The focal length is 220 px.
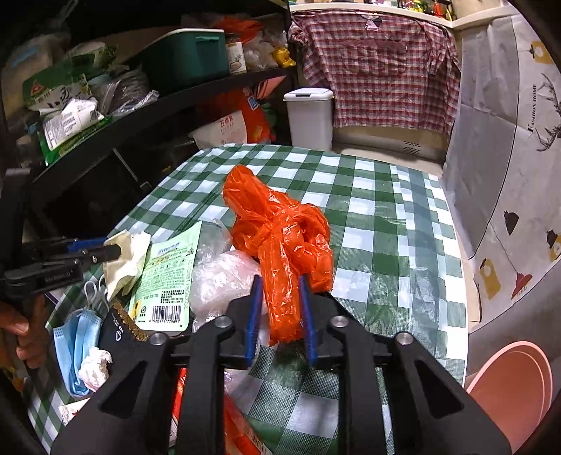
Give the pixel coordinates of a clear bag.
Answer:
(224, 277)

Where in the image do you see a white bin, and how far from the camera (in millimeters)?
[310,117], 828 millimeters

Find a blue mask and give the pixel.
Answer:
(75, 350)

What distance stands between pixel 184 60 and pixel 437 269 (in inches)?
23.61

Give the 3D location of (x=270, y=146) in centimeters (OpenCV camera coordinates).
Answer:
(-2.0, -16.8, 41.3)

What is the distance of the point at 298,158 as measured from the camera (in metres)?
0.366

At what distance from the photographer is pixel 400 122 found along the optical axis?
83.2 centimetres

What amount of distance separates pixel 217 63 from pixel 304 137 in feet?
1.813

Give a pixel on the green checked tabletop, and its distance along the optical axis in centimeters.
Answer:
(372, 210), 24.8 centimeters

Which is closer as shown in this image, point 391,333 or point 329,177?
point 391,333

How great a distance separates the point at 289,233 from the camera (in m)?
0.148

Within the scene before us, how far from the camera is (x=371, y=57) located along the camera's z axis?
2.248 ft

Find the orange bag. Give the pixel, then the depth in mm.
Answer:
(281, 242), 144 mm

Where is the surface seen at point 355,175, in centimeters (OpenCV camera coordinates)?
(11.6, -8.3, 31.1)

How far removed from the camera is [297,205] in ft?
0.565

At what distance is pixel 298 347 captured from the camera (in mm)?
147

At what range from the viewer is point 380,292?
170mm

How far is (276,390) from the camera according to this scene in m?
0.122

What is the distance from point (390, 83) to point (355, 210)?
36.40 inches

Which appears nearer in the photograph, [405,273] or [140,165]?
[405,273]

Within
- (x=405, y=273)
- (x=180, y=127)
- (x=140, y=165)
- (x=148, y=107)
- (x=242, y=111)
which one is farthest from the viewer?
(x=242, y=111)

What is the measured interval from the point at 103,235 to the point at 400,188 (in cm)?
58.9

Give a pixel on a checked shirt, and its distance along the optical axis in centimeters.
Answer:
(379, 67), 70.4 centimeters
